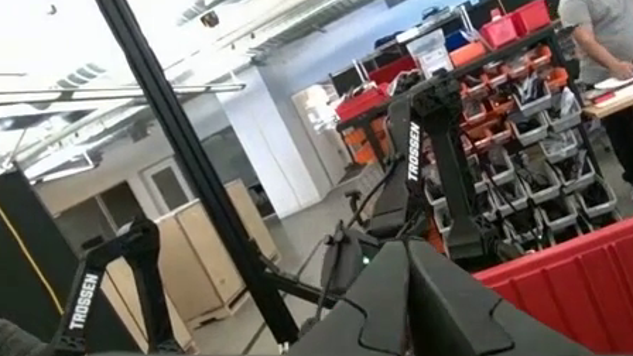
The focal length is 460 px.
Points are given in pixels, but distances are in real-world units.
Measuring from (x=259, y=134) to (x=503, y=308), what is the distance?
17.888ft

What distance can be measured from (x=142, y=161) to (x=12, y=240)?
9.470 ft

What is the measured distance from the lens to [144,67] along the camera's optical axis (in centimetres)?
71.2

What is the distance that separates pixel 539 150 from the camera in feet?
7.137

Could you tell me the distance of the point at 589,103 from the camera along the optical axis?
2.210 m

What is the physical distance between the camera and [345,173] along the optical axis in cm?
541.4

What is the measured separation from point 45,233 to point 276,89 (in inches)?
134.66

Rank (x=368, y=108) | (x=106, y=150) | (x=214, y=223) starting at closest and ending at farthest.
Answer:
(x=214, y=223), (x=368, y=108), (x=106, y=150)

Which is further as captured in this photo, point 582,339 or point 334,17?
point 334,17

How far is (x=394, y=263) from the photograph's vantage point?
0.090m

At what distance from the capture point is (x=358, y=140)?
9.579 feet

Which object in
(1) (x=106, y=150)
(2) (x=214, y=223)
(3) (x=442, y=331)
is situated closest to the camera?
(3) (x=442, y=331)

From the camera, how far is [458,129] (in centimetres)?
74.3

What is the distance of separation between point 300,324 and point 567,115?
1879mm

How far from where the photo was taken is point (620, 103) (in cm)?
198.9

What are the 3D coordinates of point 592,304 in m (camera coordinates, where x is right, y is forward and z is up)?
(0.267, 0.414, -0.122)

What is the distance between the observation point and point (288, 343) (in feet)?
2.561

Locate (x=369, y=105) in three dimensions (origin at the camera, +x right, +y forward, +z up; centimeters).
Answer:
(32.3, 273.2, 43.6)

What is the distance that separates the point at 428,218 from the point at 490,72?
6.084 feet

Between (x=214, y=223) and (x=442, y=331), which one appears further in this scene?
(x=214, y=223)

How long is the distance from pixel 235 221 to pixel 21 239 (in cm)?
198.1

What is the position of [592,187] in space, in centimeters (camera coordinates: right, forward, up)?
(136.7, 213.4, -4.5)

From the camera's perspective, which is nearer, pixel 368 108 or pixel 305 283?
pixel 305 283
